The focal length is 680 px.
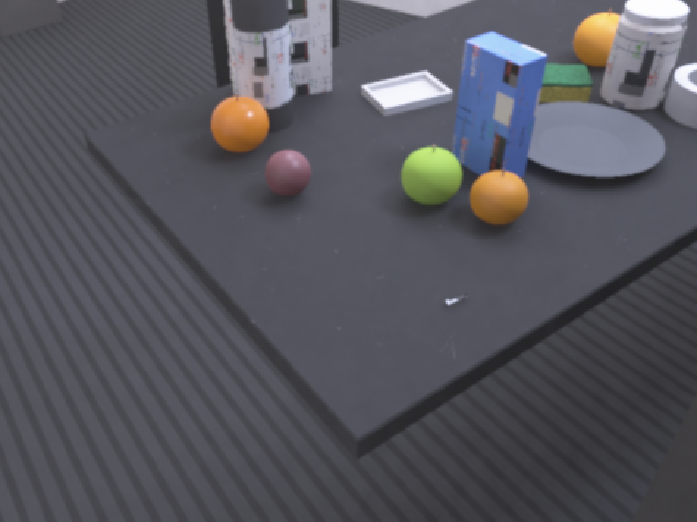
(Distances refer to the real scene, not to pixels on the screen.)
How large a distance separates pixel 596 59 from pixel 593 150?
0.237 meters

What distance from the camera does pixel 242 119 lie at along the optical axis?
0.869m

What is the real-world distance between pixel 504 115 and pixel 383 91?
0.290 m

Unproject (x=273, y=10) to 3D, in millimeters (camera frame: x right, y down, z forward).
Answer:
(-95, -320, 847)

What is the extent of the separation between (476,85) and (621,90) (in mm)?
280

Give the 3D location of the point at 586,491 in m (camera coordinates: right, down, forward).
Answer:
(0.501, 0.492, 1.550)

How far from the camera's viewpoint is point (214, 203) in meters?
0.829

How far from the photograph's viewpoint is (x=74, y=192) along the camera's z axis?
2.379 metres

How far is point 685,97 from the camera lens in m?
0.951

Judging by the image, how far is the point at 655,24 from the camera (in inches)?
35.99

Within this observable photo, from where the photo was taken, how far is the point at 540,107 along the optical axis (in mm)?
972

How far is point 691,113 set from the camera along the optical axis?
95.3 centimetres

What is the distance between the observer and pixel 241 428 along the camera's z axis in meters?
1.638

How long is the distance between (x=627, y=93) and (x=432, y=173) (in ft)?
1.221

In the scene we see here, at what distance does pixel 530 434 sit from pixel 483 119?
1.035 m

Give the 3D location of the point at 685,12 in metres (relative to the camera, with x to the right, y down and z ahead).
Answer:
(0.430, -0.321, 0.917)

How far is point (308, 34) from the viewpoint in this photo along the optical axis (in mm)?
983
